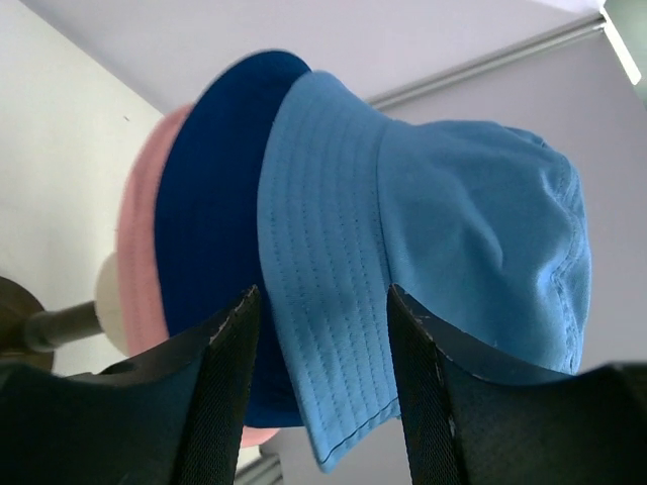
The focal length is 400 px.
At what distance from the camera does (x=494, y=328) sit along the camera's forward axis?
0.162 meters

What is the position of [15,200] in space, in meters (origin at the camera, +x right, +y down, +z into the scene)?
(-0.360, -0.052, 0.451)

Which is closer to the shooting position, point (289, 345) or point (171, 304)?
point (289, 345)

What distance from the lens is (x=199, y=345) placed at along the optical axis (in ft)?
0.295

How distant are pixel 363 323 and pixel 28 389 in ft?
0.435

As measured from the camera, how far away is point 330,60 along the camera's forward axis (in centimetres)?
80.1

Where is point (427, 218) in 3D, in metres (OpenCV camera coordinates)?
(0.042, -0.011, 0.166)

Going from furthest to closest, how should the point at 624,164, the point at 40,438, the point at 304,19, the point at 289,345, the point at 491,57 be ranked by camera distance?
the point at 491,57
the point at 624,164
the point at 304,19
the point at 289,345
the point at 40,438

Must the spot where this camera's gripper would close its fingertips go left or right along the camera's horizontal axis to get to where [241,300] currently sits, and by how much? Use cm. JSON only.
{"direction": "left", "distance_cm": 2.6}

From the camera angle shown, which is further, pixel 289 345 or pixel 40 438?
pixel 289 345

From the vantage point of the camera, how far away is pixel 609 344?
73.5cm

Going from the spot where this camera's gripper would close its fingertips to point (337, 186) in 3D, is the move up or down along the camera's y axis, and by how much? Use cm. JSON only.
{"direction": "up", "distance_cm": 4.4}

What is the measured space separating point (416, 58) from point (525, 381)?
36.03 inches

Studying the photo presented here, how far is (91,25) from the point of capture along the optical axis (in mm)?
608

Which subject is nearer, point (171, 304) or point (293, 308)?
point (293, 308)

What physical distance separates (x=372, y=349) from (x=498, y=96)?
3.000 ft

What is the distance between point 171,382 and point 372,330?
0.109 metres

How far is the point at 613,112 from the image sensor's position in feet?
2.719

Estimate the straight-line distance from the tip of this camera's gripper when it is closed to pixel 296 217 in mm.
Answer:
35

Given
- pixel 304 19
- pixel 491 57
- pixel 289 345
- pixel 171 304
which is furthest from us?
pixel 491 57

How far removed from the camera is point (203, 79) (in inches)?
30.30

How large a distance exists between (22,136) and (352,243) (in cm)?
51.8

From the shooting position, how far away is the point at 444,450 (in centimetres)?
7.9

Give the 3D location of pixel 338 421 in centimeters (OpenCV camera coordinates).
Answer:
(0.5, 7.2, 16.0)

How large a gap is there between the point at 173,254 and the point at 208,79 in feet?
2.281

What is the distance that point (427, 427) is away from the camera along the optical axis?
0.093 meters

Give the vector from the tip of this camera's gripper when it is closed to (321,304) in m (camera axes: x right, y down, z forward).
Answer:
(0.000, 0.006, 0.009)
